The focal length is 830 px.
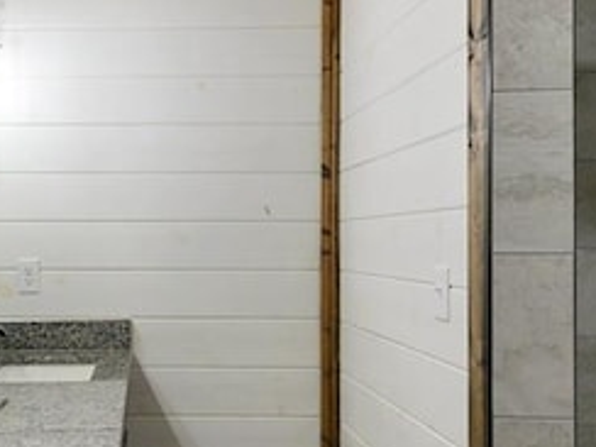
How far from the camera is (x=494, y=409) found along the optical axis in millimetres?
1719

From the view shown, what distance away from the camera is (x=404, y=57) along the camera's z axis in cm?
229

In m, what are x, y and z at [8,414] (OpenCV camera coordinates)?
(-0.62, 0.41, 1.70)

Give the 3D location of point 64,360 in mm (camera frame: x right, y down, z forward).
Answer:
(-772, 454, 2645)

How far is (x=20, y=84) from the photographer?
2868 mm

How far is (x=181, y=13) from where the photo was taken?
2984 millimetres

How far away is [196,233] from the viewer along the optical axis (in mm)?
2972

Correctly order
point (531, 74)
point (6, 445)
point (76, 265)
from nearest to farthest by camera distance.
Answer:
point (6, 445), point (531, 74), point (76, 265)

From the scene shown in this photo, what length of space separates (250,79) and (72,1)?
0.70 metres

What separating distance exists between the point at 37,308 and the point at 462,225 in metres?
1.64

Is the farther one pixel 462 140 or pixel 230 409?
pixel 230 409

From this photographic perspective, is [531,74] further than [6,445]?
Yes

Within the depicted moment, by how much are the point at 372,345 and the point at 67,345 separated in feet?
3.49

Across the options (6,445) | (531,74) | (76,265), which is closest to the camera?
(6,445)

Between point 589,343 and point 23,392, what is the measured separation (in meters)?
2.05

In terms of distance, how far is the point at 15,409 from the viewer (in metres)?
1.75

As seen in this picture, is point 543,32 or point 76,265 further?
point 76,265

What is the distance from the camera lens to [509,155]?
5.67 ft

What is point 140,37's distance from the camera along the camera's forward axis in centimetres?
295

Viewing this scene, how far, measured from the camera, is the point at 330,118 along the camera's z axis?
303 centimetres

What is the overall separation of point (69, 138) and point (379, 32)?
114cm

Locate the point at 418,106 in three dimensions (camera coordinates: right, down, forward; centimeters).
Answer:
(28, -29, 215)

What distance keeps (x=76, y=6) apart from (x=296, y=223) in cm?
112
